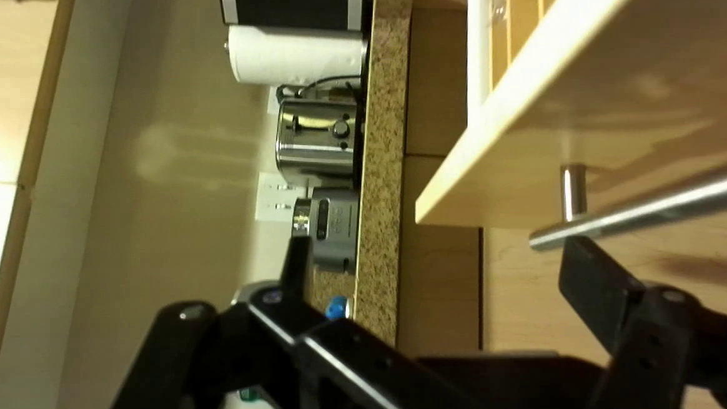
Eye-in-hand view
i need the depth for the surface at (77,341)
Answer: about 80.0 centimetres
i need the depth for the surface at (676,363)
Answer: about 8.7 centimetres
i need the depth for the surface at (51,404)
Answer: about 76.3 centimetres
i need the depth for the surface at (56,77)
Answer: about 64.0 centimetres
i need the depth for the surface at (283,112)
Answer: about 73.8 centimetres
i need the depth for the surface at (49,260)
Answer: about 69.5 centimetres
